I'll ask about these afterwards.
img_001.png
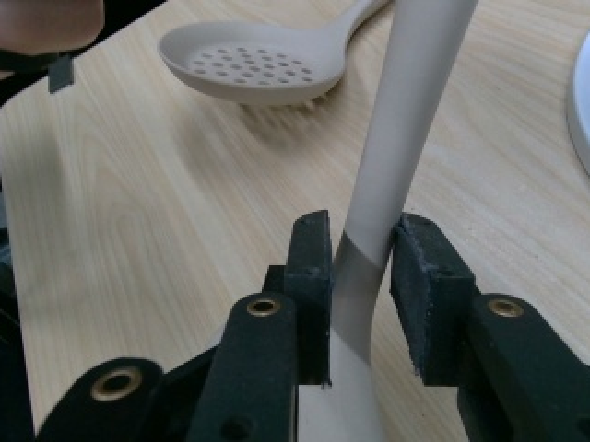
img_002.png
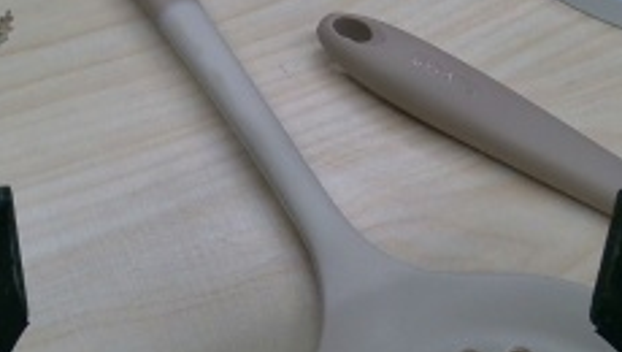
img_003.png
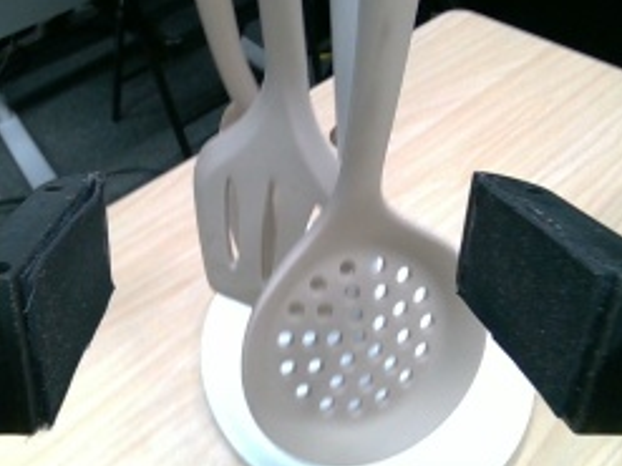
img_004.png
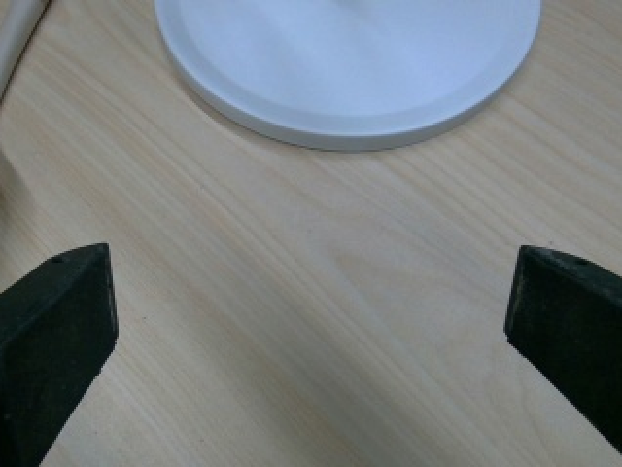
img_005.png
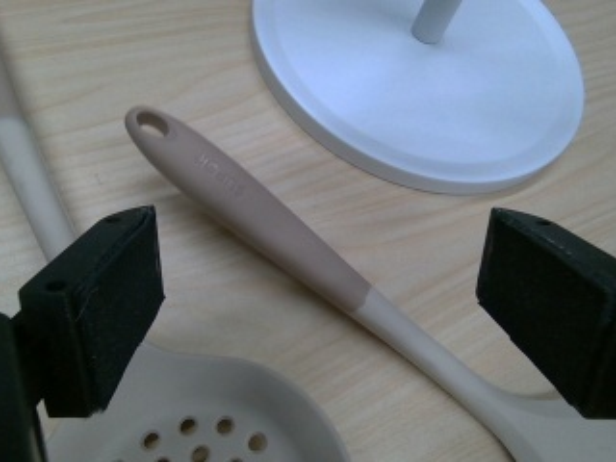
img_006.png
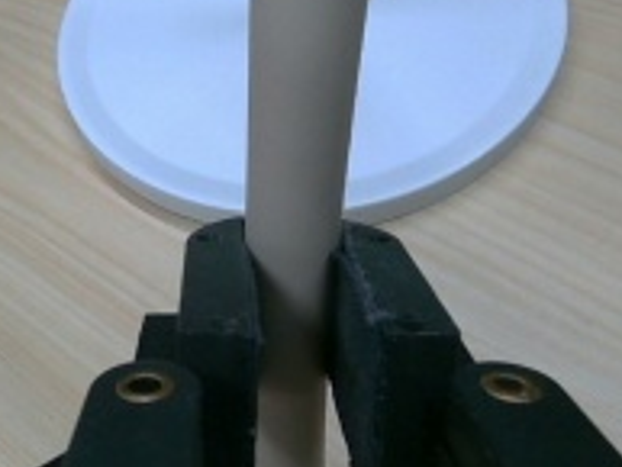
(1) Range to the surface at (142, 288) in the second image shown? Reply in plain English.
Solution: The depth is 0.171 metres.
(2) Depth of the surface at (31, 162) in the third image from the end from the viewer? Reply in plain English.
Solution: I'd say 0.195 metres.
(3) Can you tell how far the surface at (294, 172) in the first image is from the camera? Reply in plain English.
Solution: I'd estimate 0.216 metres.
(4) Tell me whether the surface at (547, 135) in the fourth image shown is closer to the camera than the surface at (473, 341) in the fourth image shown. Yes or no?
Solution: No
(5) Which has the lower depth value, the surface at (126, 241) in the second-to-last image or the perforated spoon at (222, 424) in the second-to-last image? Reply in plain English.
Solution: I'd say the surface at (126, 241) in the second-to-last image.
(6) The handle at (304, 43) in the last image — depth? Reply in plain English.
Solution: Estimated at 0.078 metres.
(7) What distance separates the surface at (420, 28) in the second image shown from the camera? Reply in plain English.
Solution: Depth: 0.219 metres.
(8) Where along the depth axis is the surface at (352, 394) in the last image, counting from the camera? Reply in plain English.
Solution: Roughly 0.086 metres.
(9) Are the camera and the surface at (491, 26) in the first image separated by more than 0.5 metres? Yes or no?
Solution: No
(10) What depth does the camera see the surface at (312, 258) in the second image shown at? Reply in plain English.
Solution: 0.172 metres from the camera.
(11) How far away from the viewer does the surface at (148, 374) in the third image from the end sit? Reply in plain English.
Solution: It's roughly 0.167 metres from the lens.
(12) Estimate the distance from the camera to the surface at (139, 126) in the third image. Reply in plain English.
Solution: I'd estimate 1.525 metres.
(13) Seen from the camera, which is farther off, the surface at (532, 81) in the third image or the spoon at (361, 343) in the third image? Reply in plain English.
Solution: The farther one is the surface at (532, 81) in the third image.
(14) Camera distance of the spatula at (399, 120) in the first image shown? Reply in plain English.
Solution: Its depth is about 0.075 metres.
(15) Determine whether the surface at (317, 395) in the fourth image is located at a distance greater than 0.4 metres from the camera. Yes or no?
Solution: No
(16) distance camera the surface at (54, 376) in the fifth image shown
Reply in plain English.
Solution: About 0.068 metres.
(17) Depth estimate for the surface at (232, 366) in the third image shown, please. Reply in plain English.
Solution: Somewhere near 0.356 metres.
